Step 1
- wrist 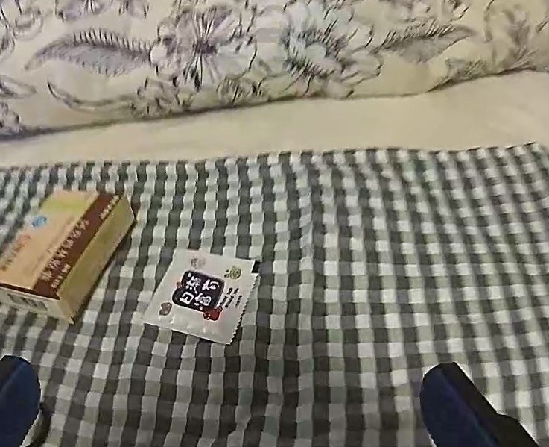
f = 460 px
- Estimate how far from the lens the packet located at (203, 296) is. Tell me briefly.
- 29.7cm or so.
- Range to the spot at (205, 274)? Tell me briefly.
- 31.0cm, roughly.
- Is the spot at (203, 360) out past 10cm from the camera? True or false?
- True
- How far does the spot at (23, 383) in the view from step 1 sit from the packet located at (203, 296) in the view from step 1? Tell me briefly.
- About 20.8cm, straight-line.
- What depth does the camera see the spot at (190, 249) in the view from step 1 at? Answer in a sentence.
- I'd estimate 33.1cm.
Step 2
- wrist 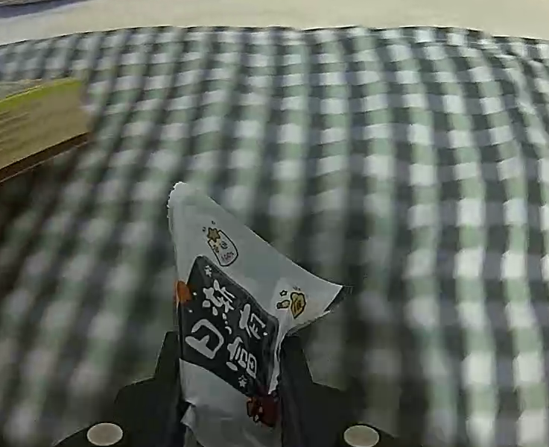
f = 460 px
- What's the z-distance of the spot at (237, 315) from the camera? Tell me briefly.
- About 11.0cm.
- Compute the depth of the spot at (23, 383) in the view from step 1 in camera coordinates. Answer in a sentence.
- I'd estimate 9.0cm.
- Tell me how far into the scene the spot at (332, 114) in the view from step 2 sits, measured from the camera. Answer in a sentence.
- The depth is 20.3cm.
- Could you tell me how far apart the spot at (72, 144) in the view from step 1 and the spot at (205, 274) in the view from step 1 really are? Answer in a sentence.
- The distance is about 24.8cm.
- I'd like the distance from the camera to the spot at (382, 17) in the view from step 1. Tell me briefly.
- Maybe 44.3cm.
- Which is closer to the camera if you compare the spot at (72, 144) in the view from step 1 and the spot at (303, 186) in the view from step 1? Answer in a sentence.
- The spot at (303, 186) in the view from step 1 is closest.
